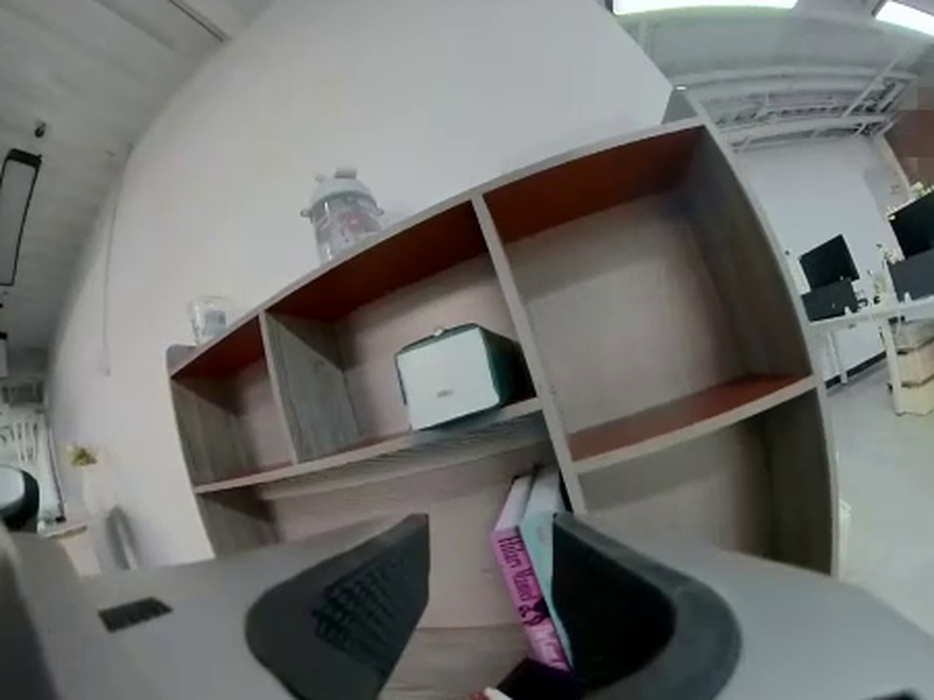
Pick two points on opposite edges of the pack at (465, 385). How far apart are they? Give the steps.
Actual size ≈ 7.8 cm
Edge pixels: (445, 329), (476, 417)
Size in pixels = √((476 - 445)² + (417 - 329)²) = 93 px
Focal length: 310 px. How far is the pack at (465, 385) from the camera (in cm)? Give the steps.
Distance = focal length × actual size / size in pixels = 310 × 7.8 / 93 = 26.0 cm
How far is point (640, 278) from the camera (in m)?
0.37
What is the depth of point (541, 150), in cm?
38.8
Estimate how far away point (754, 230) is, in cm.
23.2
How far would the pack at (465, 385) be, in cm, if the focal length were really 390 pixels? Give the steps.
Distance = focal length × actual size / size in pixels = 390 × 7.8 / 93 = 32.7 cm
